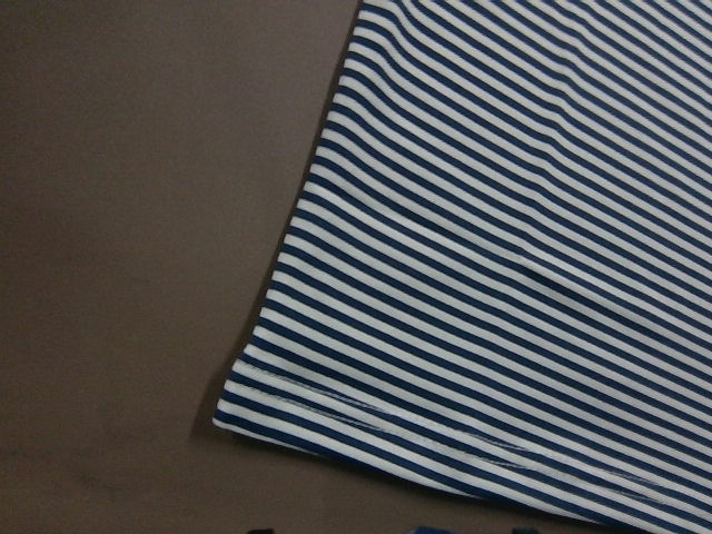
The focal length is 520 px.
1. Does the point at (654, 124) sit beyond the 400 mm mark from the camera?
no
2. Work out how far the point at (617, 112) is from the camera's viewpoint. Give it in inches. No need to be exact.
8 in
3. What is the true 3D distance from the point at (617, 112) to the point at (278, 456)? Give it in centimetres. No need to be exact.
19 cm
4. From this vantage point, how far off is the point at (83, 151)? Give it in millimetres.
158 mm
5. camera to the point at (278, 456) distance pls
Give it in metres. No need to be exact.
0.17 m
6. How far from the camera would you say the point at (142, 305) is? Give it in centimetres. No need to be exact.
16 cm
